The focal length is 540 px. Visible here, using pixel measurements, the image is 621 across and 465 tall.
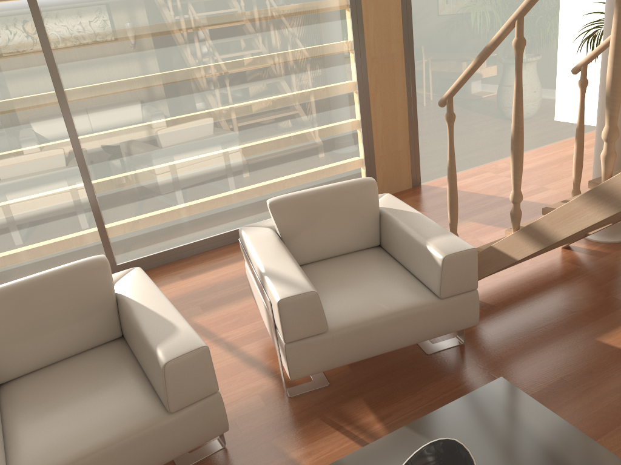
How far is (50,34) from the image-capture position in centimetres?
320

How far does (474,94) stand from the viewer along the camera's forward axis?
4811mm

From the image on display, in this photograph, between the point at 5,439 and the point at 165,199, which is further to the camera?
the point at 165,199

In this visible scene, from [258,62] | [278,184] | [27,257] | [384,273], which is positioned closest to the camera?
[384,273]

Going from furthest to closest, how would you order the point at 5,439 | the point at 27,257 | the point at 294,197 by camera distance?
the point at 27,257, the point at 294,197, the point at 5,439

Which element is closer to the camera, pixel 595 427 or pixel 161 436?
pixel 161 436

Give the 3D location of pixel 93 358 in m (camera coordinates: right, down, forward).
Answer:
(-0.88, 0.51, 2.19)

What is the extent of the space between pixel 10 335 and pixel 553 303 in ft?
8.36

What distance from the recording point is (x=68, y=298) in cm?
219

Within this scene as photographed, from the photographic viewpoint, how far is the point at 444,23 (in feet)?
14.6

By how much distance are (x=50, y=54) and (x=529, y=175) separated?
12.5 feet

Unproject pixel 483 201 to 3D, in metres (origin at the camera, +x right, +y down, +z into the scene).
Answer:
(1.37, -0.24, 4.26)

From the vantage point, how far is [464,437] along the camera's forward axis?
168cm

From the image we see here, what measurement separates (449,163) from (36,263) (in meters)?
2.72

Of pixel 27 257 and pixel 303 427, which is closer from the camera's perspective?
pixel 303 427

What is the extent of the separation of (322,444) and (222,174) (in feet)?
7.62

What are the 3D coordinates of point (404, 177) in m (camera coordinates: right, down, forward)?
(0.83, -0.49, 4.71)

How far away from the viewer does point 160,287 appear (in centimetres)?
361

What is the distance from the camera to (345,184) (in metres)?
2.76

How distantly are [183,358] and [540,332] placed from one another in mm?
1745

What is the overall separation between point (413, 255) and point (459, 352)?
0.53 meters

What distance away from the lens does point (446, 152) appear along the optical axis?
191 inches

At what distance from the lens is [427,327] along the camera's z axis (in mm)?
2317
